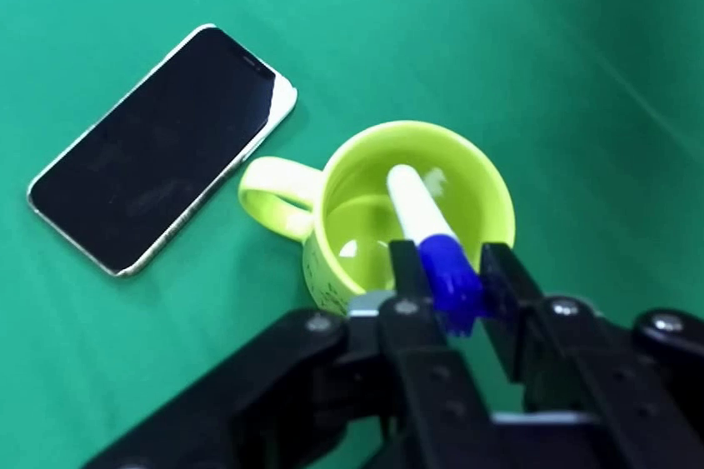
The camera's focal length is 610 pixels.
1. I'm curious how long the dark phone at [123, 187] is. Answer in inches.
It's 5.7 in long.
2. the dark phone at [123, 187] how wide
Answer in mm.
The dark phone at [123, 187]: about 73 mm.
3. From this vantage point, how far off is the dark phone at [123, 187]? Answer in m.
Roughly 0.330 m.
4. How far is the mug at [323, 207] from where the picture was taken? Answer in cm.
Depth: 25.2 cm.
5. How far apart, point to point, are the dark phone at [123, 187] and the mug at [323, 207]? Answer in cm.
Best guess: 13.5 cm.
